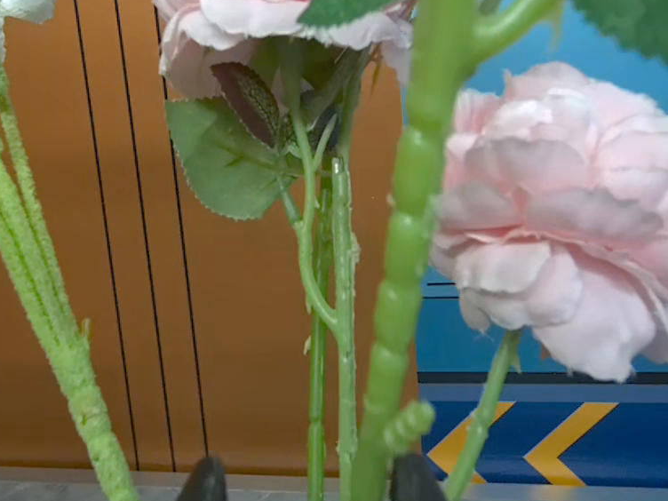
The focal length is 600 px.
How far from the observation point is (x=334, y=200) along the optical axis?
0.166 m

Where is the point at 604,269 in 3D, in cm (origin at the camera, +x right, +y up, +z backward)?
(5.9, -0.3, -13.7)

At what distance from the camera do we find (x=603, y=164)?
0.427 ft

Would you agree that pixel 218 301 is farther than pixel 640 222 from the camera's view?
Yes

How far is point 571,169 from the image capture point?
129 millimetres

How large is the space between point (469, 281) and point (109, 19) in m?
0.454

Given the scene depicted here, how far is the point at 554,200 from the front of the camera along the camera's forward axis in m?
0.131

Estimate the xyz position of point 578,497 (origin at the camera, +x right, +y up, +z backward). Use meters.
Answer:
(0.196, -0.180, -0.531)

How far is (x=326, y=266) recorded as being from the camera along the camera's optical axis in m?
0.174

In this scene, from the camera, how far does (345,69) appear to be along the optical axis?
0.157 metres

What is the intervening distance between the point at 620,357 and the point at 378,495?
0.072 m

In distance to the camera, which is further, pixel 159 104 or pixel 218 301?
pixel 218 301

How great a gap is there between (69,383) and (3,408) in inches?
21.51

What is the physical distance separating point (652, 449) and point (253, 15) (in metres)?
0.547

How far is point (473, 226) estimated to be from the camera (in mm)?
143

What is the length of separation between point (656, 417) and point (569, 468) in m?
0.083

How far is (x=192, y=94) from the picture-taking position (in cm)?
15.5

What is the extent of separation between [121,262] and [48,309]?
0.417 m

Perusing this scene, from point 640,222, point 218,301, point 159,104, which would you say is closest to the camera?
point 640,222

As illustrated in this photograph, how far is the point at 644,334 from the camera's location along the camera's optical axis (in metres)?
0.141

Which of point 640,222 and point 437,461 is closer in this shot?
point 640,222

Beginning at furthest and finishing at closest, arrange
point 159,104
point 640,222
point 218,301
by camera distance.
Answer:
1. point 218,301
2. point 159,104
3. point 640,222

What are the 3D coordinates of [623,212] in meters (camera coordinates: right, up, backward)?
(0.061, 0.008, -0.129)
